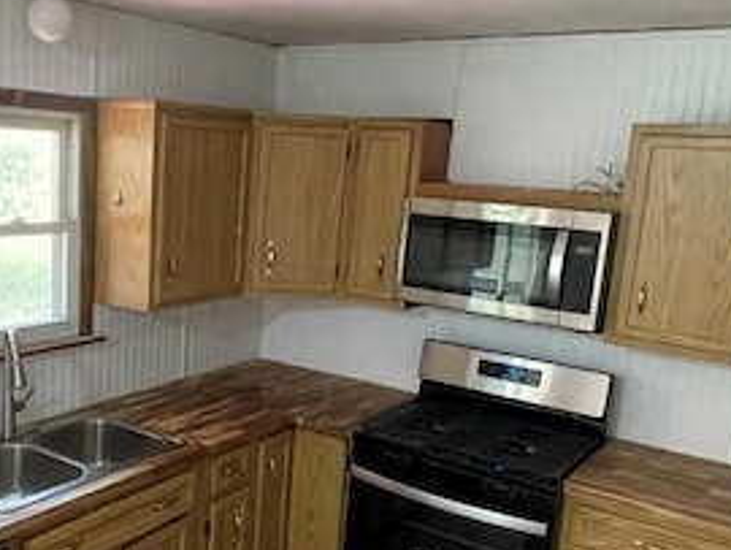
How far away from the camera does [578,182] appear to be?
3474 mm

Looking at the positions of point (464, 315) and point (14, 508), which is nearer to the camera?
point (14, 508)

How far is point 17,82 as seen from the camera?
105 inches

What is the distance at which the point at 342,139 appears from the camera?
138 inches

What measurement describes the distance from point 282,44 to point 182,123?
114 cm

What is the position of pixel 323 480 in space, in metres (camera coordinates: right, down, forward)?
(-0.19, 0.85, 3.40)

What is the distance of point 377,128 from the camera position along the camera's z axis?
11.5 feet

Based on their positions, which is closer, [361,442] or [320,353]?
[361,442]

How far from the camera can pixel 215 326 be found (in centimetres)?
386

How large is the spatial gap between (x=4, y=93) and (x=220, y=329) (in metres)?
1.63

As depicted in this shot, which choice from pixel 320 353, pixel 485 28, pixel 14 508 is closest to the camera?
pixel 14 508

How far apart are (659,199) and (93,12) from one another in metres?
2.09

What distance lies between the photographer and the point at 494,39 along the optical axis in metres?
3.59

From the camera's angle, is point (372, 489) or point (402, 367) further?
point (402, 367)

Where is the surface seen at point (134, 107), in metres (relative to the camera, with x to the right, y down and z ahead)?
(-0.85, -0.61, 2.92)

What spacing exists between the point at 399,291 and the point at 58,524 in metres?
1.69

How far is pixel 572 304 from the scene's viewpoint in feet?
10.3

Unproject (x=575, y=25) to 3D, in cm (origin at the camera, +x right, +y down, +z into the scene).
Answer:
(73, -90, 326)

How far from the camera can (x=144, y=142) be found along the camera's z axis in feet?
9.56

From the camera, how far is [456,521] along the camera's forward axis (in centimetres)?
302

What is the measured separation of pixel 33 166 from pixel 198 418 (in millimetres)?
1159

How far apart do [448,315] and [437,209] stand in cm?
57

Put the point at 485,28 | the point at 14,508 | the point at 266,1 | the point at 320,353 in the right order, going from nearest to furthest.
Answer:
the point at 14,508 < the point at 266,1 < the point at 485,28 < the point at 320,353
